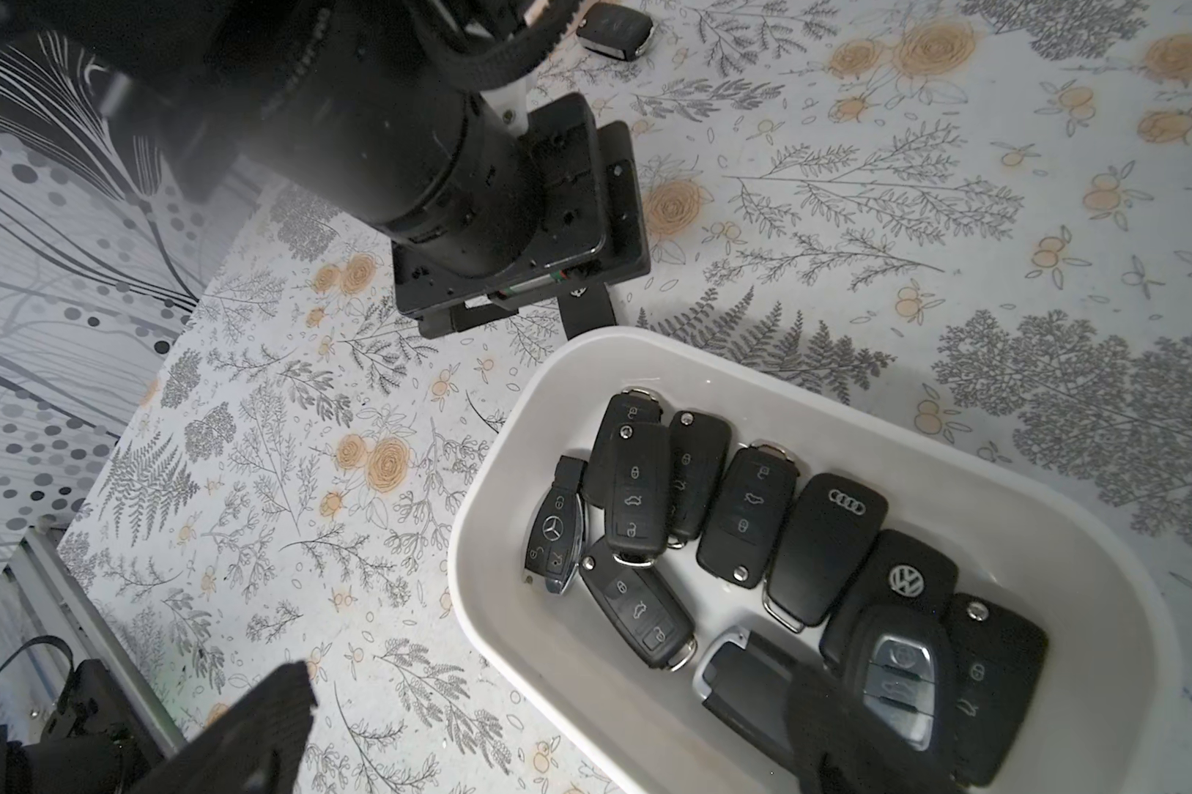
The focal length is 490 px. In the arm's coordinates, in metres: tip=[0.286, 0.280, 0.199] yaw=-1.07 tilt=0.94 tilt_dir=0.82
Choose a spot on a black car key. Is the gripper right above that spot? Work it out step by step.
Black car key: at (1001, 644)
Going straight down, the gripper lands at: (688, 662)
Gap right in the image: about 0.124 m
Gap up in the image: about 0.010 m
Image right, in the arm's axes = (cos(yaw), sin(yaw)) = (cos(-1.07), sin(-1.07)) = (0.480, -0.877)
Image up, in the arm's axes = (-sin(yaw), cos(yaw)) = (0.877, 0.480)
Move = gap right * image right + gap up * image up = 0.124 * (0.480, -0.877) + 0.010 * (0.877, 0.480) = (0.068, -0.104) m
Target = tip + move = (0.286, 0.280) + (0.068, -0.104) = (0.354, 0.176) m
Length of the move = sqrt(0.068^2 + (-0.104)^2) = 0.124 m
Lined up (within 0.02 m)? 0.124 >= 0.02, so no
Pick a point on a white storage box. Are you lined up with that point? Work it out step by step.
White storage box: at (1040, 559)
Going straight down, the gripper lands at: (688, 662)
Gap right in the image: about 0.139 m
Gap up in the image: about 0.037 m
Image right, in the arm's axes = (cos(yaw), sin(yaw)) = (cos(-1.07), sin(-1.07)) = (0.480, -0.877)
Image up, in the arm's axes = (-sin(yaw), cos(yaw)) = (0.877, 0.480)
Move = gap right * image right + gap up * image up = 0.139 * (0.480, -0.877) + 0.037 * (0.877, 0.480) = (0.099, -0.104) m
Target = tip + move = (0.286, 0.280) + (0.099, -0.104) = (0.385, 0.176) m
Length of the move = sqrt(0.099^2 + (-0.104)^2) = 0.144 m
Lined up (within 0.02 m)? 0.144 >= 0.02, so no
